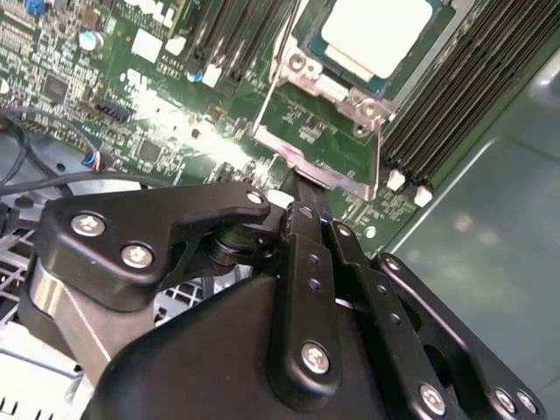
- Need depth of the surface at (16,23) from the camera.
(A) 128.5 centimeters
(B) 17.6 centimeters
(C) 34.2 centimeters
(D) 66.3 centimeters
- B
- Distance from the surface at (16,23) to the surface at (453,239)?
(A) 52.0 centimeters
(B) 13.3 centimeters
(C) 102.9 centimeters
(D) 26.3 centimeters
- D
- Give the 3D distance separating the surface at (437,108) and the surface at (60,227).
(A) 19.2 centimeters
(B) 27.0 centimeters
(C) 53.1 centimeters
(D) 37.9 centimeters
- A
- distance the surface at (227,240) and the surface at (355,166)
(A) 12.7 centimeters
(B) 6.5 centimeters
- A
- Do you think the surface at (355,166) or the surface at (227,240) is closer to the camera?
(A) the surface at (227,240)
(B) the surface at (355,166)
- A
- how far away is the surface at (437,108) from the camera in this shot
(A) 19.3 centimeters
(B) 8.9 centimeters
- A
